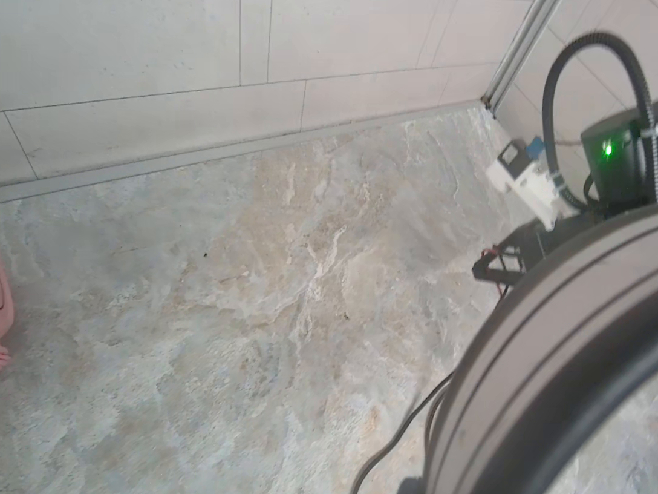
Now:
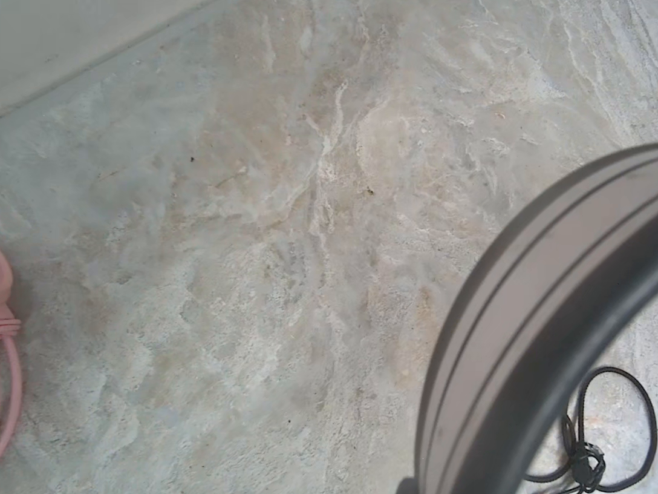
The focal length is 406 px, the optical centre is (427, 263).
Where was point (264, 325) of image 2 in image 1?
[230, 411]
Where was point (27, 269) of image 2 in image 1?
[26, 312]
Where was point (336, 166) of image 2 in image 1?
[323, 289]
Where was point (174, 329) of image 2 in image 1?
[146, 397]
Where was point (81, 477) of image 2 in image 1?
out of view
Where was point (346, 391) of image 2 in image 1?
[288, 490]
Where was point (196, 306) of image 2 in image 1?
[173, 380]
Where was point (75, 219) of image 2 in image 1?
[86, 279]
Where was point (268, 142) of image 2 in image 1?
[271, 257]
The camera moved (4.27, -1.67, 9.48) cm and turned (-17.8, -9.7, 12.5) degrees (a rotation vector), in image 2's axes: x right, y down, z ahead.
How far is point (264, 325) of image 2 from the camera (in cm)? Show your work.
Match in image 1: (230, 411)
Lens distortion: small, but non-square pixels can throw off triangulation
Depth by eye ≈ 36.5 cm
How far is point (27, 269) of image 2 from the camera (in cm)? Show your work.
Match in image 1: (26, 312)
Lens distortion: small
Corrected for the turn = (26, 312) rotated by (17.8, 9.7, -12.5) degrees = (152, 255)
Parallax in x = 152 - 27 = 125 px
Pixels from centre = 152 - 427 = -275 px
Depth = (focal length * move right - pixels from centre * move ahead) / parallax = (406 * 4.27 - (-275) * 9.48) / 125 = (1733.62 - (-2607)) / 125 = 4340.62 / 125 = 34.7 cm
